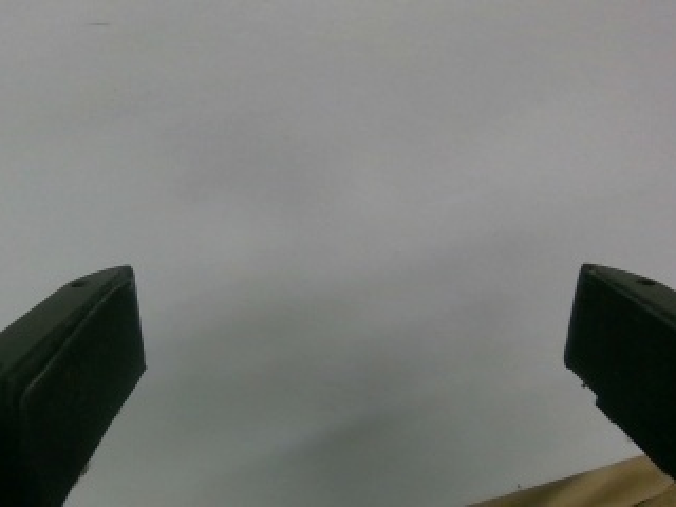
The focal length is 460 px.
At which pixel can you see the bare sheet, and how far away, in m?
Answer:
351,286, 0.16 m
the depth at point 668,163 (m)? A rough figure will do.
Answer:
0.18
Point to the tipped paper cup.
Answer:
Not in frame.
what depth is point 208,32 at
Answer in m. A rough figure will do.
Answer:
0.15
